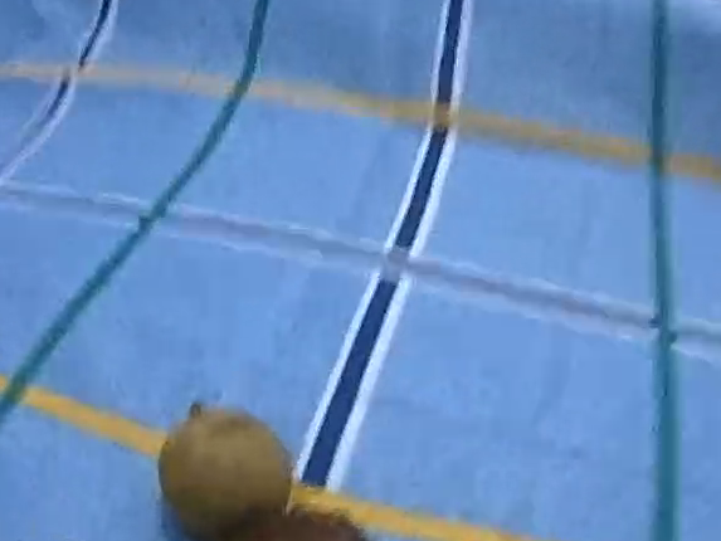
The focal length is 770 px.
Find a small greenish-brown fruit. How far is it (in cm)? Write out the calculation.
Pixel: (225, 469)
Opposite edges: (165, 497), (277, 437)
Size in the image = √((277 - 165)² + (497 - 437)²) = 127 px
True size ≈ 2.5 cm
Distance from the camera = focal length × true size / size in the image = 770 × 2.5 / 127 = 15.2 cm
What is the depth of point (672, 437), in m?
0.164
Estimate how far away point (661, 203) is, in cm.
22.3
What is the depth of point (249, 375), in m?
0.187
